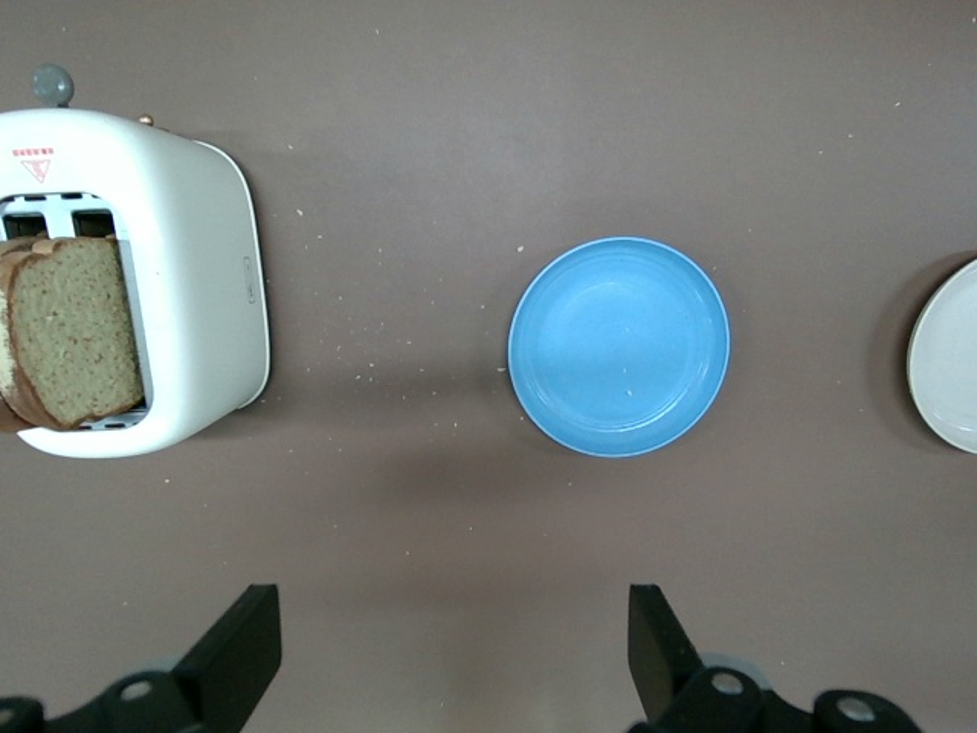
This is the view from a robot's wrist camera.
After a left-right mirror of this image, would the toaster sit in the left or right half?
A: left B: right
Answer:
B: right
Which side edge of the image, left or right, would the toaster reach first if pushed sideways along the shortest route out?
A: left B: right
Answer:
A: left
